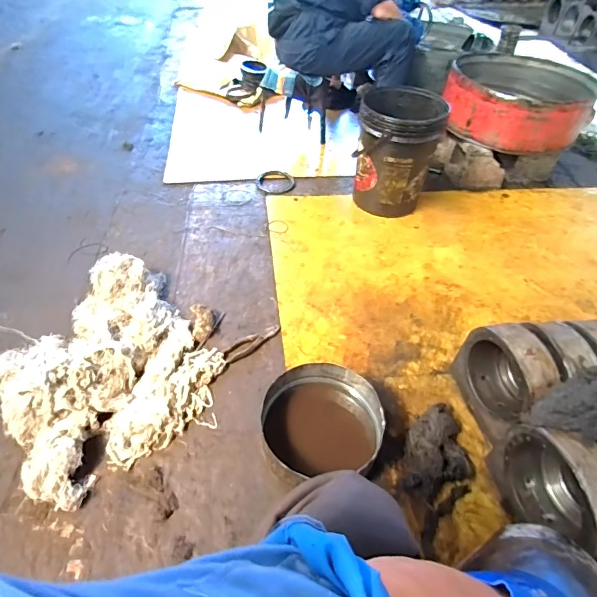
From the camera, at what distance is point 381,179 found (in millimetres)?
1488

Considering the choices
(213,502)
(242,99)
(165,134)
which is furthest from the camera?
(242,99)

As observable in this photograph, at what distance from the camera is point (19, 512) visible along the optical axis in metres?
0.825

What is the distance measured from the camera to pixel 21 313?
120.6 centimetres

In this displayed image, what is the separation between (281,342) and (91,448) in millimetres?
534

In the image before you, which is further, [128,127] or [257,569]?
[128,127]

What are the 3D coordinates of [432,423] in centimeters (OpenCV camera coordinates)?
(31.3, 29.1, 92.8)

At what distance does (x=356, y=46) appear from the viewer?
1.749 m

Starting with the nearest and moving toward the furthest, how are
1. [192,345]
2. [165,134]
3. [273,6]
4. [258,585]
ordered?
[258,585] < [192,345] < [273,6] < [165,134]

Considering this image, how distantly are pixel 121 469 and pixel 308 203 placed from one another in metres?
1.172

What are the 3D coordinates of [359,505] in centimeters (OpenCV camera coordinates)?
(5.9, 20.3, 38.9)

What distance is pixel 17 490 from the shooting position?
2.799 feet

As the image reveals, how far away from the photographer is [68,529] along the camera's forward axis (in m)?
0.812

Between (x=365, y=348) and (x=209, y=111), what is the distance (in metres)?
1.827

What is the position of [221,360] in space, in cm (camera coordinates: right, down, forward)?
(-20.9, 16.9, 107.7)

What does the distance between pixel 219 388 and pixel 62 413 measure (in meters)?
0.359

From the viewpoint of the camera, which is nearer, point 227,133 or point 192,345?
point 192,345

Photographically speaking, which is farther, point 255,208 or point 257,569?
point 255,208

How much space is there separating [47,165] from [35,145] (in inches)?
7.80

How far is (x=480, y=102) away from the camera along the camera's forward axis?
61.82 inches

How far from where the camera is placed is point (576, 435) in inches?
28.59

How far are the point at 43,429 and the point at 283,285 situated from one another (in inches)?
29.44

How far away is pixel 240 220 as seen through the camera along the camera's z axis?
5.113ft
